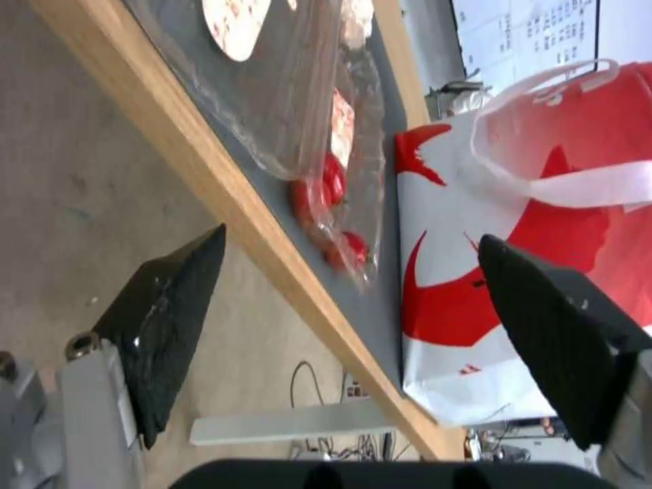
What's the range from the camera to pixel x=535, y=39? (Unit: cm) 264.4cm or so.
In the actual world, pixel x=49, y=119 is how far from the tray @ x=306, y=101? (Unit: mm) Roughly 817mm in a straight line.
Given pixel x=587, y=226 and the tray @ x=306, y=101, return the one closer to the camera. The tray @ x=306, y=101, it seems.
